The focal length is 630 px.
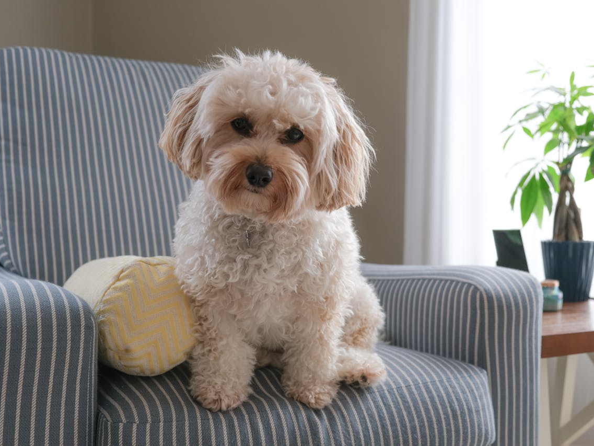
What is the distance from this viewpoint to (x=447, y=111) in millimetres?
2306

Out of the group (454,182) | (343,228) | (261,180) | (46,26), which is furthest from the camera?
(46,26)

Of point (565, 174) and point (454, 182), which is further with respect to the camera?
point (454, 182)

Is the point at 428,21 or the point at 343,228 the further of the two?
the point at 428,21

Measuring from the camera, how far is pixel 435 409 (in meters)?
1.28

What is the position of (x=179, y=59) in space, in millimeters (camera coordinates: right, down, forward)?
(-560, -783, 3043)

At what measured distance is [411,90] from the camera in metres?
2.42

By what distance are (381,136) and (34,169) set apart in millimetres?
1409

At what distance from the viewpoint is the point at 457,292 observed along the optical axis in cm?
148

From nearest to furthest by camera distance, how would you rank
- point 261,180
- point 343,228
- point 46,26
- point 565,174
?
point 261,180
point 343,228
point 565,174
point 46,26

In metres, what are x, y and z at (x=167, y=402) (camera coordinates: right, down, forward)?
(-0.23, 0.32, 1.13)

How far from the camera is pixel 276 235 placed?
1230 millimetres

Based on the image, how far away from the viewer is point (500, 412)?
1471mm

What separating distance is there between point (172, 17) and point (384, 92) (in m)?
1.16

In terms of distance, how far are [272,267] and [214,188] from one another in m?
0.20

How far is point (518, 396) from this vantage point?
4.84 feet

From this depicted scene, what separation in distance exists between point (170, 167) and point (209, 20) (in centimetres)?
131

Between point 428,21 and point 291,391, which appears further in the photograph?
point 428,21

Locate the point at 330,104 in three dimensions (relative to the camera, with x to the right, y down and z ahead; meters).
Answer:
(0.06, -0.22, 1.19)

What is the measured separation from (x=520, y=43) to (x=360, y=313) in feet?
4.40

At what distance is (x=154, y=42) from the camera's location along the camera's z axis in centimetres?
310

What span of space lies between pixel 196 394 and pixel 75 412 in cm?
22

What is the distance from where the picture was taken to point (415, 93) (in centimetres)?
240
